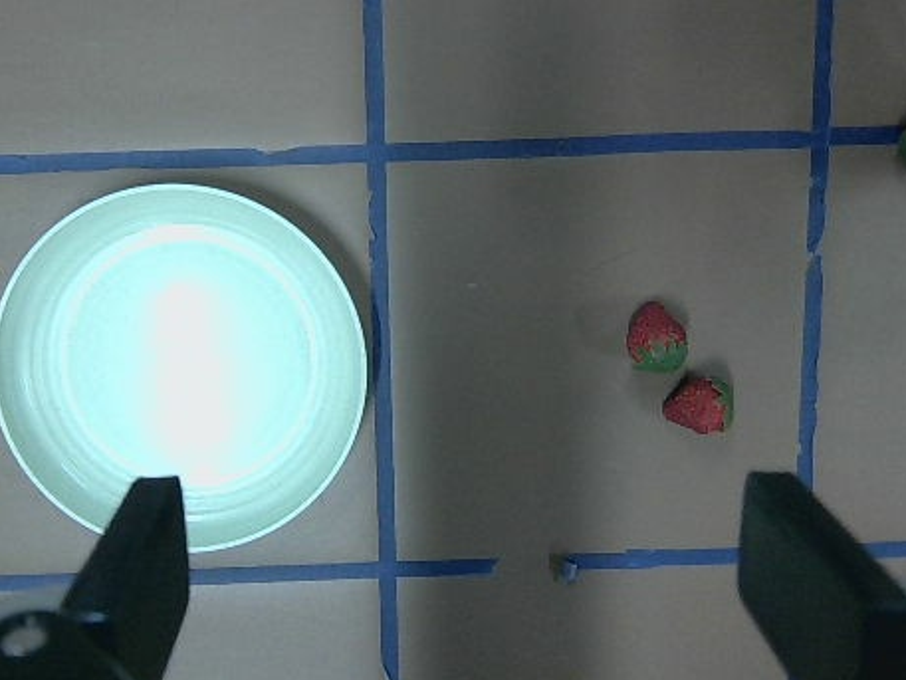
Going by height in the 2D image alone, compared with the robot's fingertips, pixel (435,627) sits lower.
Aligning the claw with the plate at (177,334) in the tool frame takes 13.6 cm to the left and 6.0 cm down.
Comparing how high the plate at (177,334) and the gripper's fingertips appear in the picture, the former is higher.
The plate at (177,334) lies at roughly 49.8 cm from the camera.
